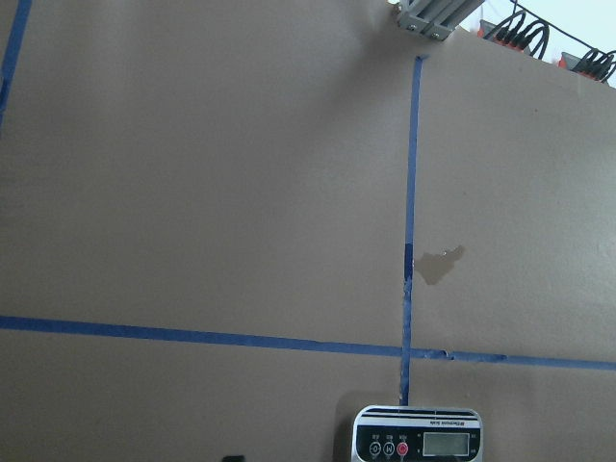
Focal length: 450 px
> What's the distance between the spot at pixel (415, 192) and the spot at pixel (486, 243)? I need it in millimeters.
~109mm
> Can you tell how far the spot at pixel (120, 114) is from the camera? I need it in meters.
0.399m from the camera.
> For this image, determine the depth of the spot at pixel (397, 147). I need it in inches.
The depth is 19.7in.
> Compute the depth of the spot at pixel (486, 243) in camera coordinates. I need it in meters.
About 0.526m from the camera.
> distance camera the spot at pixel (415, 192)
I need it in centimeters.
Maybe 50.0cm.
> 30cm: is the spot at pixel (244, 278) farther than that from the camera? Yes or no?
Yes
